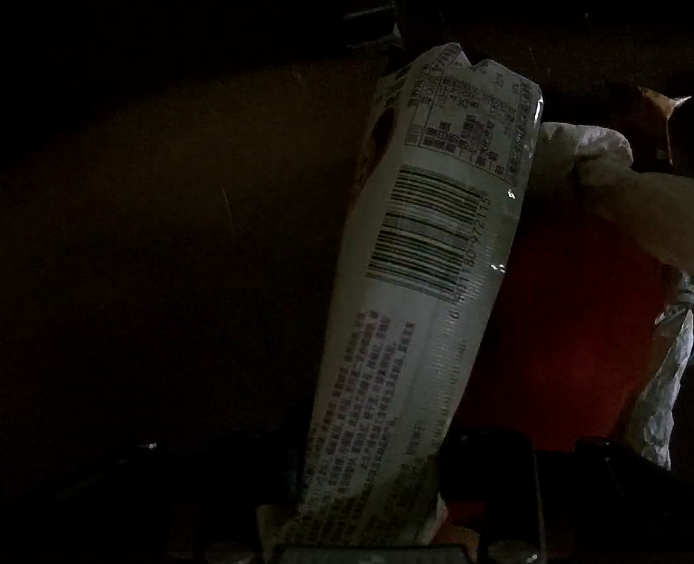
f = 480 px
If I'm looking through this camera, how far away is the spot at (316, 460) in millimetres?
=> The spot at (316, 460) sits 98 millimeters from the camera.
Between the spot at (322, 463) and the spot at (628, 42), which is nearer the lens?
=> Looking at the spot at (628, 42) and the spot at (322, 463), what sits nearer the lens is the spot at (322, 463).
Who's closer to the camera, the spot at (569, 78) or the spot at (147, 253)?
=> Depth-wise, of the spot at (569, 78) and the spot at (147, 253), the nearer is the spot at (147, 253).
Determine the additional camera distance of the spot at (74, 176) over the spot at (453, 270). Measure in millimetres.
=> From the viewpoint, the spot at (74, 176) is farther than the spot at (453, 270) by approximately 123 millimeters.
